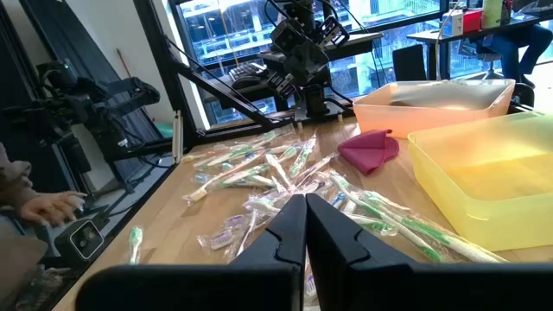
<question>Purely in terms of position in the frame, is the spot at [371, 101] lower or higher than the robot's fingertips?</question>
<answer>higher</answer>
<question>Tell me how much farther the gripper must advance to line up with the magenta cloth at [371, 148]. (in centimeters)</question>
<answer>39.0</answer>
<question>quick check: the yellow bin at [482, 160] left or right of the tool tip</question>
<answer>right</answer>
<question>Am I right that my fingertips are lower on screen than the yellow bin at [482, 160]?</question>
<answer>yes</answer>
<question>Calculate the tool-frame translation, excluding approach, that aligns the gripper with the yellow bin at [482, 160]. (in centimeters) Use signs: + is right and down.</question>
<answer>[+28.4, +9.5]</answer>
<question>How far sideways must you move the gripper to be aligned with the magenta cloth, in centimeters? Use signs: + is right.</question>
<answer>+15.3</answer>
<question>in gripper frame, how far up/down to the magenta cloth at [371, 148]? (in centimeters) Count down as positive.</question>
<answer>+11.2</answer>
